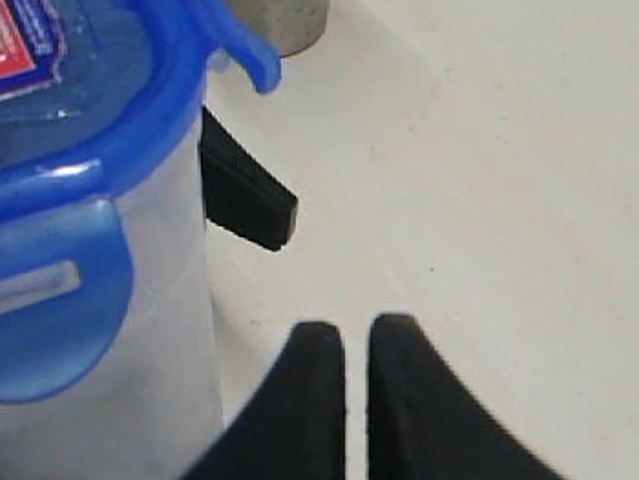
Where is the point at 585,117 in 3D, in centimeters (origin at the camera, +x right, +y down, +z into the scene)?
(11.8, -5.4, 39.7)

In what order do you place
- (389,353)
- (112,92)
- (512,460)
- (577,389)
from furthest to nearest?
(577,389), (112,92), (389,353), (512,460)

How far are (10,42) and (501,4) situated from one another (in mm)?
343

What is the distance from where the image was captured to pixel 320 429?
0.087m

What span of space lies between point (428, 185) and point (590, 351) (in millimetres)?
93

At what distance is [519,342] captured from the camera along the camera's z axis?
0.322 m

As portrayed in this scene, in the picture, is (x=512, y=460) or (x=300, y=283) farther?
(x=300, y=283)

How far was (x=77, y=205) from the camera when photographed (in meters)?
0.133

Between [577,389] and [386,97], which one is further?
[386,97]

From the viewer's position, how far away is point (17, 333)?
5.30 inches

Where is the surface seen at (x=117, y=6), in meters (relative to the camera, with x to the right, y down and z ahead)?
(-0.036, -0.042, 0.159)

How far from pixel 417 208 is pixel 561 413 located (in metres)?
0.098

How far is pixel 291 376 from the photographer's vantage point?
0.098 metres

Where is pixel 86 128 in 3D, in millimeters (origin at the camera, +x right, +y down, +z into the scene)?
(-36, -17, 139)

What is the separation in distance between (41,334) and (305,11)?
0.297 metres

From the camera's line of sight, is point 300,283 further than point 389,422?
Yes

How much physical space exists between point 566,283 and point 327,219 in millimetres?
94

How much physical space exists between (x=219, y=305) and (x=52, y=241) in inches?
7.77

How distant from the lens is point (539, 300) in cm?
33.3

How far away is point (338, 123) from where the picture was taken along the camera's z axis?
39.1cm

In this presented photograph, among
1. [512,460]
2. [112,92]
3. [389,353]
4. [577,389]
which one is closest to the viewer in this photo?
[512,460]

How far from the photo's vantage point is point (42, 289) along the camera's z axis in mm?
133

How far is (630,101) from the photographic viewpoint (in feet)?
1.328
